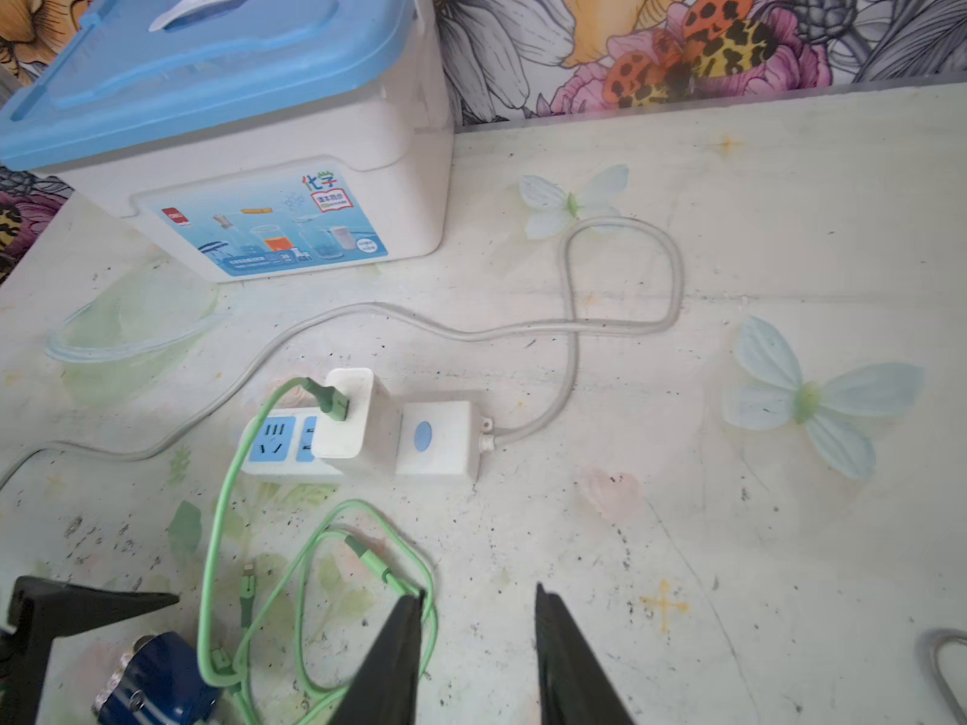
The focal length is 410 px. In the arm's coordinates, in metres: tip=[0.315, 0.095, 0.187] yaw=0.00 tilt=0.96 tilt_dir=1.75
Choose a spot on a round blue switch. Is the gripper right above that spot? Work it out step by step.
Round blue switch: at (422, 436)
Where the gripper would land: (551, 607)
Error right in the image: about -0.082 m
Error up in the image: about 0.100 m
Image right, in the arm's axes = (cos(yaw), sin(yaw)) = (cos(0.00), sin(0.00)) = (1.000, 0.000)
Image up, in the arm's axes = (-sin(yaw), cos(yaw)) = (0.000, 1.000)
Move = error right * image right + error up * image up = -0.082 * (1.000, 0.000) + 0.100 * (0.000, 1.000) = (-0.082, 0.100) m
Goal = tip + move = (0.315, 0.095) + (-0.082, 0.100) = (0.233, 0.195) m
Length of the move = sqrt((-0.082)^2 + 0.100^2) = 0.129 m
Lined up (within 0.02 m)? 0.129 >= 0.02, so no
